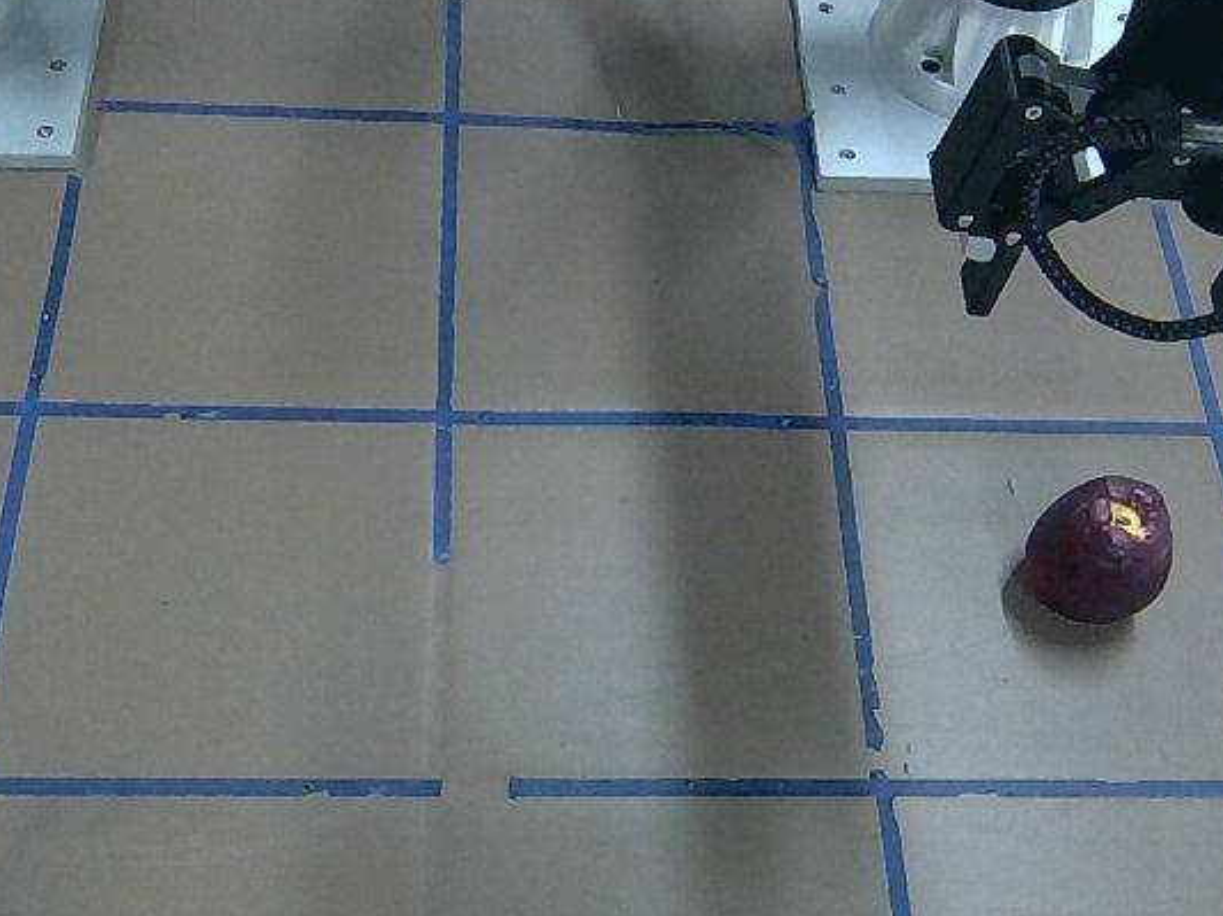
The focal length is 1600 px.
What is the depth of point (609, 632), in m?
0.90
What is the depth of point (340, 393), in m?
0.98
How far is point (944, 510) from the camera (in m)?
0.95
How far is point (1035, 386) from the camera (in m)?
1.00
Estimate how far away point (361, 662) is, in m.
0.89
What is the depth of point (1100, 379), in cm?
101.1
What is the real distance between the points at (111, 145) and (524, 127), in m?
0.28
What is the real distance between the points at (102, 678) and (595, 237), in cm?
42.3
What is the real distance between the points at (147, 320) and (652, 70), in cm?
39.0
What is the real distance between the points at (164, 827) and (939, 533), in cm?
47.1
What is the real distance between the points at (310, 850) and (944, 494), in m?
0.42
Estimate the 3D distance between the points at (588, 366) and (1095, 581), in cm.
32.9
